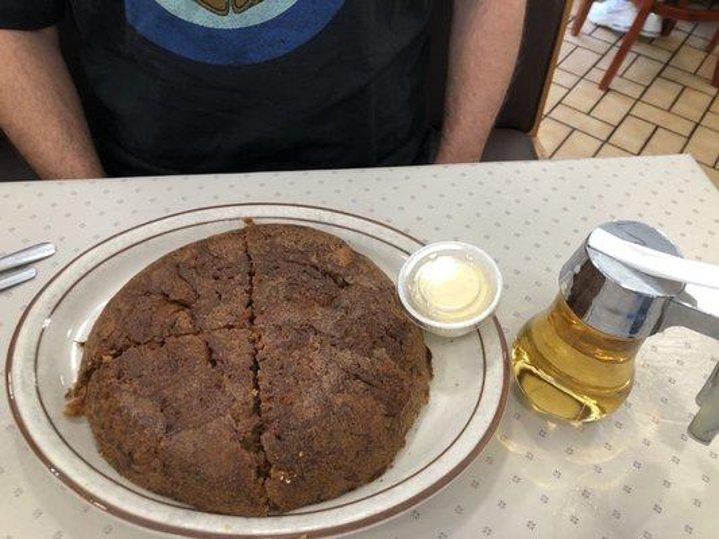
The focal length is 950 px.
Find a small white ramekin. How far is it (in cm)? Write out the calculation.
Pixel: (449, 326)
Edges: (399, 295), (502, 280)
Apparent size = √((502 − 399)² + (295 − 280)²) = 104 px
Actual size ≈ 6.5 cm
Depth = focal length × actual size ÷ apparent size = 950 × 6.5 ÷ 104 = 59.4 cm
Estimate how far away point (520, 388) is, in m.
0.60
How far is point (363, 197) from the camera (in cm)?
71.2
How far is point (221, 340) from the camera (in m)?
0.55
